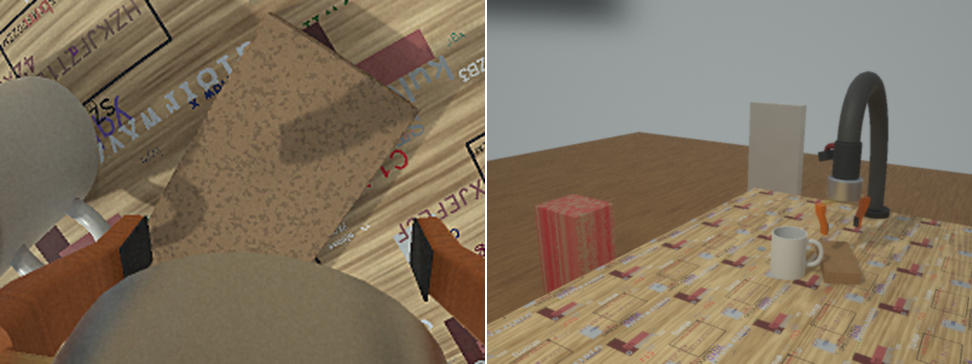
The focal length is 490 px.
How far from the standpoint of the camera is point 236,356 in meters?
0.05

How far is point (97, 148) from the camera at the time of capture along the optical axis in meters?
0.24

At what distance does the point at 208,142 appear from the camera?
0.20 metres

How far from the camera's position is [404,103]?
187mm

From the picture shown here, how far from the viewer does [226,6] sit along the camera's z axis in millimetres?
210
